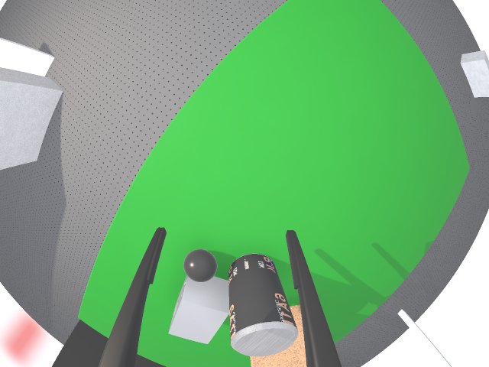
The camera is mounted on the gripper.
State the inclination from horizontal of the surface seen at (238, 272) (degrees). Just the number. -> 90
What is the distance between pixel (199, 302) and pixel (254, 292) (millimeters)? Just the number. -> 73
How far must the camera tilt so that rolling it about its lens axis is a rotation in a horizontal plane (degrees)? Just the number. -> 14
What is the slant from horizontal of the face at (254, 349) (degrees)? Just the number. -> 0
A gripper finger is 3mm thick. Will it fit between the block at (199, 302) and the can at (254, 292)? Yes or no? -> yes
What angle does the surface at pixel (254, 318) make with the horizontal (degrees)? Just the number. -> 90
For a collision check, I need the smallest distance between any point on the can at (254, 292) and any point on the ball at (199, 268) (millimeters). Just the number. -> 19
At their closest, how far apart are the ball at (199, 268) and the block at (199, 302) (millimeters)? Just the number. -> 6
